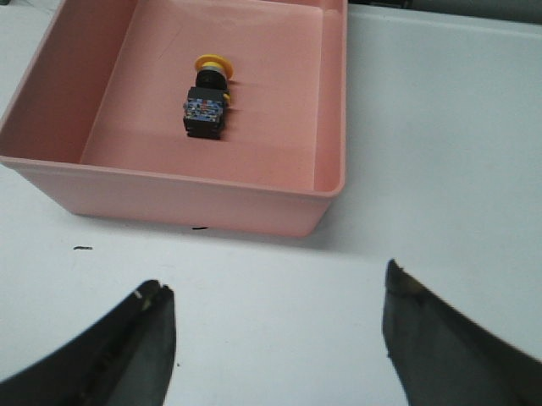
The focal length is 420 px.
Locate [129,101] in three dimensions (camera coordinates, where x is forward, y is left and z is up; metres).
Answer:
(0.429, 0.143, 0.094)

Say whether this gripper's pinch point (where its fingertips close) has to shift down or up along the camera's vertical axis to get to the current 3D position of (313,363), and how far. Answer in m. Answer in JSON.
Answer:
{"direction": "down", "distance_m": 0.101}

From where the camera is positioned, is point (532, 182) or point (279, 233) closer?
point (279, 233)

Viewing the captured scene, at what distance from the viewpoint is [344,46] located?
34.4 cm

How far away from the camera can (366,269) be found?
36.6cm

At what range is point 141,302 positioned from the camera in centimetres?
9.9

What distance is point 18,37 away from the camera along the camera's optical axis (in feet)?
1.526

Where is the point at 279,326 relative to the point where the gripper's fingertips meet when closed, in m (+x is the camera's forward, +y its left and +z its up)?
(0.224, -0.006, -0.077)

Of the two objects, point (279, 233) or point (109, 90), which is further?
point (109, 90)

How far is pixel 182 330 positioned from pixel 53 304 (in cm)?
10.6

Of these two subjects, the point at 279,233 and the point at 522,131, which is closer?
the point at 279,233

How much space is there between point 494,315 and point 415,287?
30.7 cm

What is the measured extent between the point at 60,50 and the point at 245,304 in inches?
10.30

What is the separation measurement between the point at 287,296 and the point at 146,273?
0.121 m

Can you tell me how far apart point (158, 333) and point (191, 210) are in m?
0.225

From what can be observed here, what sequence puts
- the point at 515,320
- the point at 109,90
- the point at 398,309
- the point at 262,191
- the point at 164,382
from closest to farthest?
the point at 398,309, the point at 164,382, the point at 262,191, the point at 515,320, the point at 109,90

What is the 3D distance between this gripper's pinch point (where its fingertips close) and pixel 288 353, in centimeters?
23.5

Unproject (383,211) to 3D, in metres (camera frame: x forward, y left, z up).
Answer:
(0.392, -0.108, -0.017)

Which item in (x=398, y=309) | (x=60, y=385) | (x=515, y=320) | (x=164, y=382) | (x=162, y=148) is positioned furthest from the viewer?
(x=162, y=148)

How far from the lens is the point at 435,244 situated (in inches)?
14.95

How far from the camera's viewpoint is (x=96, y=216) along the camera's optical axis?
37.3 cm

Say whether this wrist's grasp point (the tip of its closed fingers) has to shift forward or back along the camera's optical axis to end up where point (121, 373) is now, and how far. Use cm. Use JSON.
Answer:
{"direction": "back", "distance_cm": 2.8}

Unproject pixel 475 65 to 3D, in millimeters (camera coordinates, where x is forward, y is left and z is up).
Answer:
(483, -237, 147)

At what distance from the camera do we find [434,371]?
90 millimetres

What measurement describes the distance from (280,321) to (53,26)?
30.2 cm

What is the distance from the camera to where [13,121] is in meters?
0.302

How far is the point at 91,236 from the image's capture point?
1.205ft
